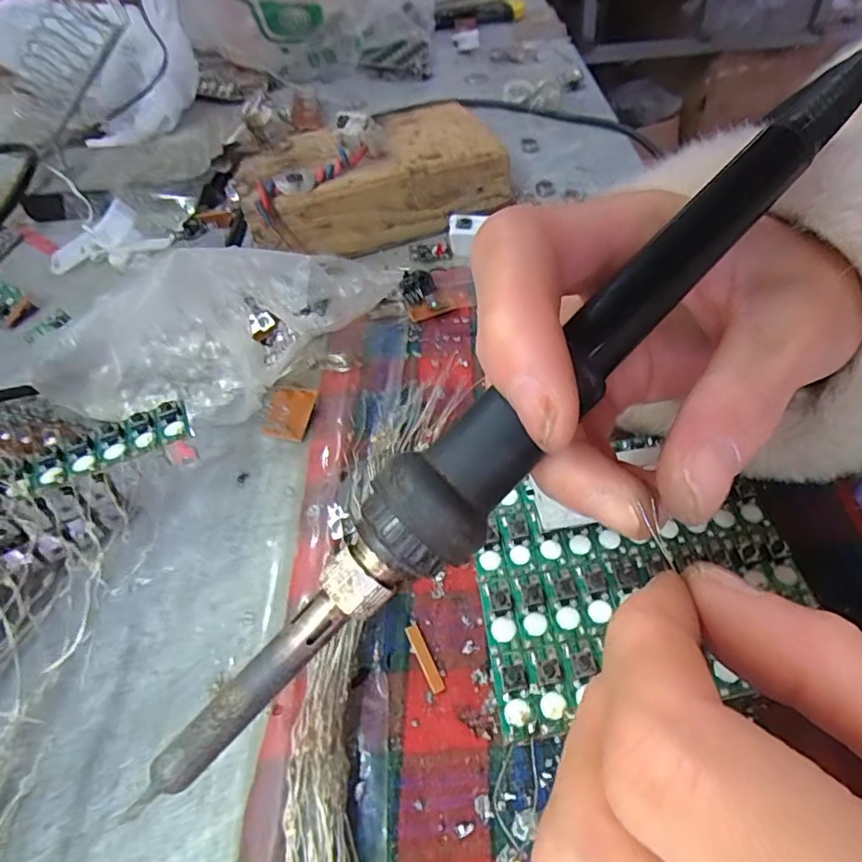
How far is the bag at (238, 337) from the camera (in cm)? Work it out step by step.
Edges: (33, 383), (398, 276)
Actual span ~ 16.2 cm
Span in the image = sqrt((398 - 33)**2 + (383 - 276)**2) = 380 px
Focal length ~ 560 px
Depth = focal length * actual span / span in the image = 560 * 16.2 / 380 = 23.9 cm
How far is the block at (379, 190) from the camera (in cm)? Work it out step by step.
Edges: (244, 214), (510, 158)
Actual span ~ 15.7 cm
Span in the image = sqrt((510 - 244)**2 + (214 - 158)**2) = 272 px
Depth = focal length * actual span / span in the image = 560 * 15.7 / 272 = 32.3 cm
